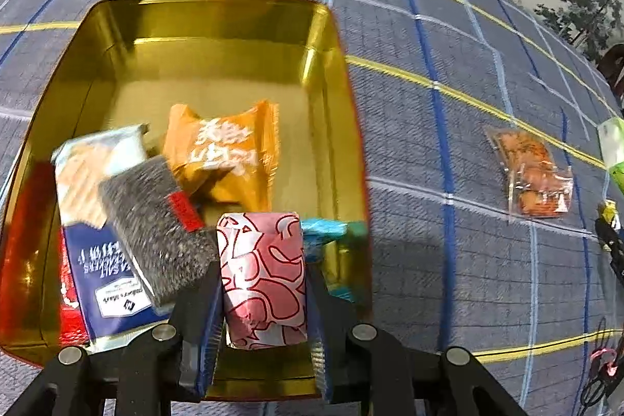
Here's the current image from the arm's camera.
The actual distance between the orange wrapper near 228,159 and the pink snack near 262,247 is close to 5.7 cm.
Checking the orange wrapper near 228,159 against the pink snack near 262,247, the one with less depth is the pink snack.
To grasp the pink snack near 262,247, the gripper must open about 2.9 cm.
